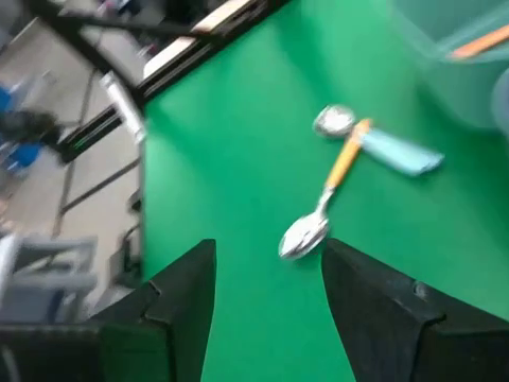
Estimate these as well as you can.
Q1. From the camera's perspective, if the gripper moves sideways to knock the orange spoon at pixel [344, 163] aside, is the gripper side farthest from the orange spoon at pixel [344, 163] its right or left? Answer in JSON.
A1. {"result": "left"}

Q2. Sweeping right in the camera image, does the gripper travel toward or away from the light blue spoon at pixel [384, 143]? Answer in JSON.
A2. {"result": "toward"}

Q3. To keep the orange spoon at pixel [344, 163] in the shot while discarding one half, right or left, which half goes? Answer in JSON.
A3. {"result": "left"}

